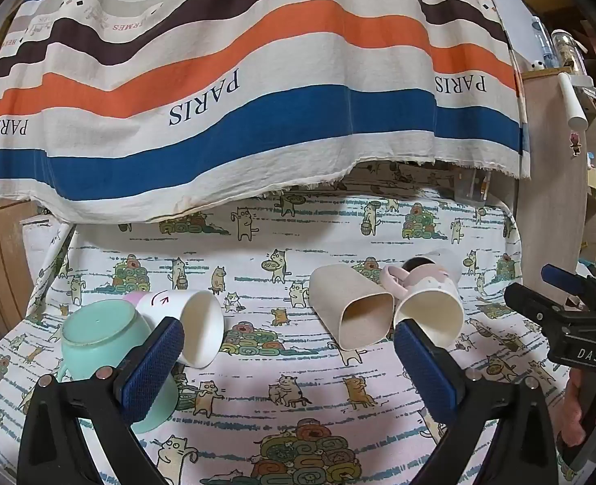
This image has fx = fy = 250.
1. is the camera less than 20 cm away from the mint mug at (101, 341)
Yes
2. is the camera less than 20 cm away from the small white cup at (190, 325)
No
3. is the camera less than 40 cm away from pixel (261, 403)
Yes
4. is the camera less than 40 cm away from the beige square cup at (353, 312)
Yes
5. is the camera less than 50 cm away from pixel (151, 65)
Yes
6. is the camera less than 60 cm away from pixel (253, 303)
Yes
